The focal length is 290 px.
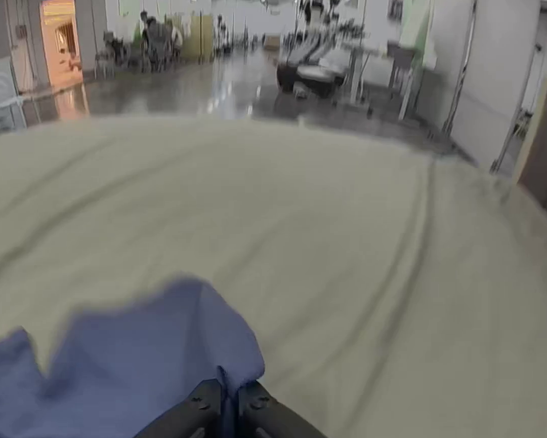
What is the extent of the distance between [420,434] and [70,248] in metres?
0.399

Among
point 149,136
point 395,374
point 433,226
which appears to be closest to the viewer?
point 395,374

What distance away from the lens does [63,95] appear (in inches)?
162.42

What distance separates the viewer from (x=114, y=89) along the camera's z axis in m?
4.152

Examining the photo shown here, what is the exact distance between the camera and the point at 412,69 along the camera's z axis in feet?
9.538

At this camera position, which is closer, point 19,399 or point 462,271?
point 19,399

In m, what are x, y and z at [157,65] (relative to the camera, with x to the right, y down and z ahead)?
(-2.283, -3.361, 5.291)

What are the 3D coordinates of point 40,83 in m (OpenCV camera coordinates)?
(-5.679, -3.818, 5.270)

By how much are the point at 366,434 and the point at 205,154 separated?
489 mm

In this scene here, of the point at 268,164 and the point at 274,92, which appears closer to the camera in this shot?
the point at 268,164

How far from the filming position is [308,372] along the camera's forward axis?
0.203 metres

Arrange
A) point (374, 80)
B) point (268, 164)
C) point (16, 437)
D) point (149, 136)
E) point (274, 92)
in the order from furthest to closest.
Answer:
point (374, 80)
point (274, 92)
point (149, 136)
point (268, 164)
point (16, 437)

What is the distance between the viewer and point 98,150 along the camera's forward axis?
523 mm

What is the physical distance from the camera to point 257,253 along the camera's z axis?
310 millimetres

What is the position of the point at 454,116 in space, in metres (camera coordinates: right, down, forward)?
(1.958, -1.149, 2.652)

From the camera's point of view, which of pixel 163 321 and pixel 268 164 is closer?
pixel 163 321

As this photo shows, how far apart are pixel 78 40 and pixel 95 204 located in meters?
7.583

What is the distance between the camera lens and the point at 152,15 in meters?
4.924

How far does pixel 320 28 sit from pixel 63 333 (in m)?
3.804

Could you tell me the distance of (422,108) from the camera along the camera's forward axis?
3367mm

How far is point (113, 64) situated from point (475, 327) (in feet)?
22.926

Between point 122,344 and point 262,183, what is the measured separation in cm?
32.7

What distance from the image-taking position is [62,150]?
53.3cm
